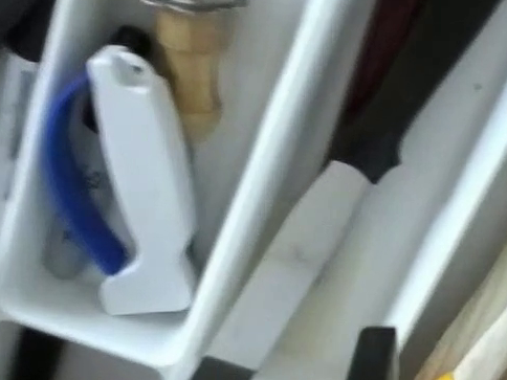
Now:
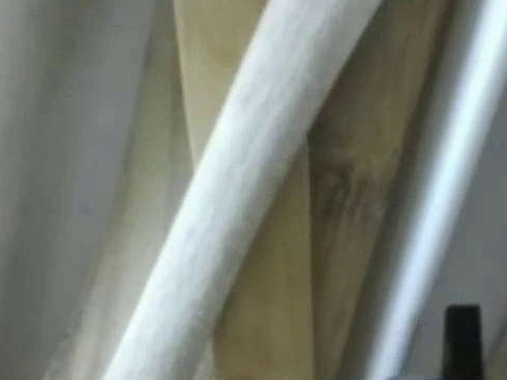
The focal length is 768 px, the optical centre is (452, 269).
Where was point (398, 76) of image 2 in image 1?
out of view
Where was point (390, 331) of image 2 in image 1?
out of view
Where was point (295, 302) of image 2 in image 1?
out of view
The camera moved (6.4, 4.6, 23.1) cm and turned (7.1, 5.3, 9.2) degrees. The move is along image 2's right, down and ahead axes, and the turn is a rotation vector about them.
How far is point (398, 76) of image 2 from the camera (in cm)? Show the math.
Same point in image 1: out of view, so can't triangulate
Estimated depth ≈ 16.4 cm
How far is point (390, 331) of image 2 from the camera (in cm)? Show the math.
Same point in image 1: out of view, so can't triangulate
Estimated depth ≈ 16.5 cm
